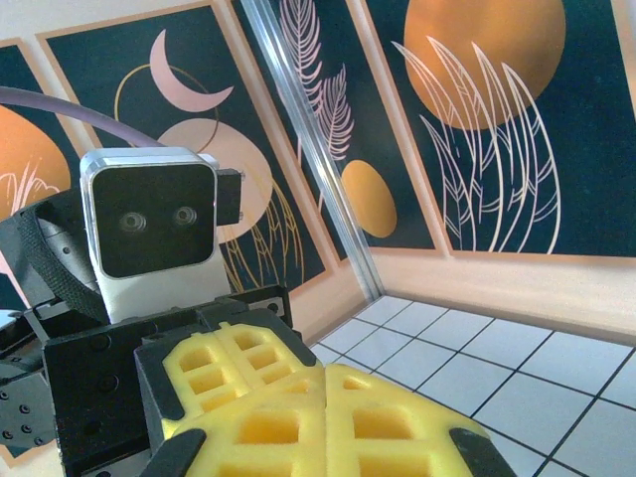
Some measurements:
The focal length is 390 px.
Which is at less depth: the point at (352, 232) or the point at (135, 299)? the point at (135, 299)
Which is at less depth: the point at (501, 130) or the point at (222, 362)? the point at (222, 362)
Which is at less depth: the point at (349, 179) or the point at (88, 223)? the point at (88, 223)
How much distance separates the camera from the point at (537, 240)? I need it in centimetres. 55.7 centimetres
